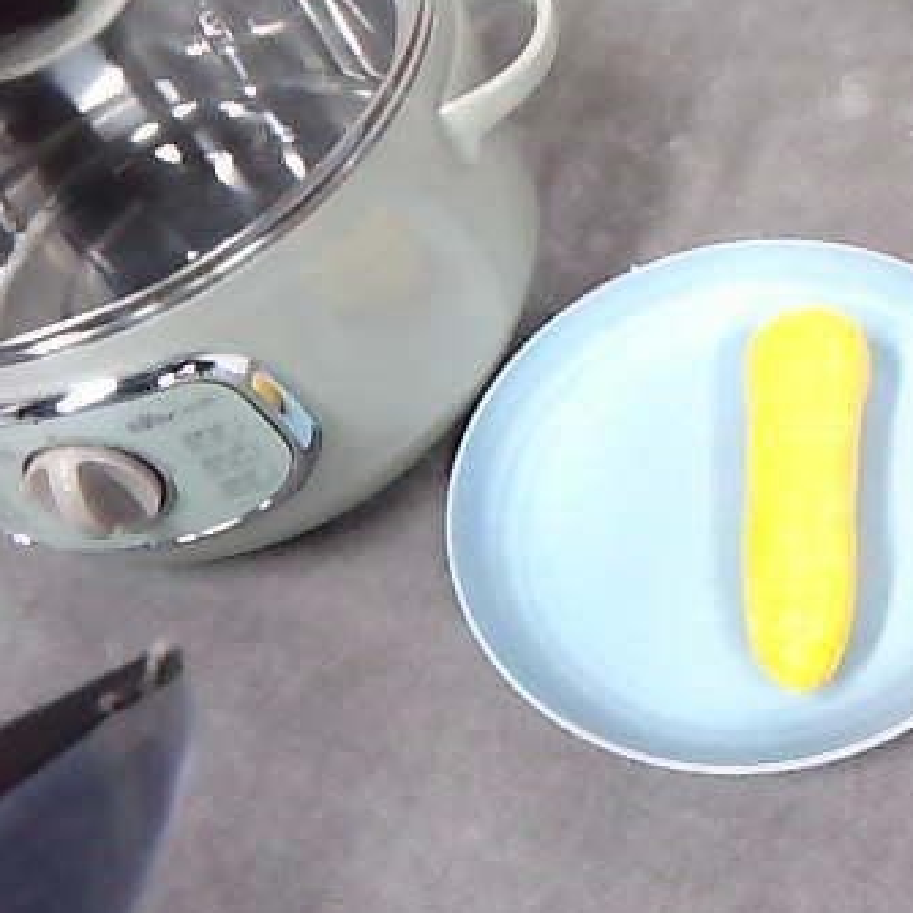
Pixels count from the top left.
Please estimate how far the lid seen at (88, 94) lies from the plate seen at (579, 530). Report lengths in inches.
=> 10.4 inches
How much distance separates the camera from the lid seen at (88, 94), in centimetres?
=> 48.4 centimetres
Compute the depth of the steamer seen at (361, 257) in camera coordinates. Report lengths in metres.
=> 0.371 metres
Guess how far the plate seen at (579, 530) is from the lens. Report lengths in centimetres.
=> 42.3 centimetres
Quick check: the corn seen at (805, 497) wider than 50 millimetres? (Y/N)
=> N
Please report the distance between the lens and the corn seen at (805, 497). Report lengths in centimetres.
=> 37.5 centimetres
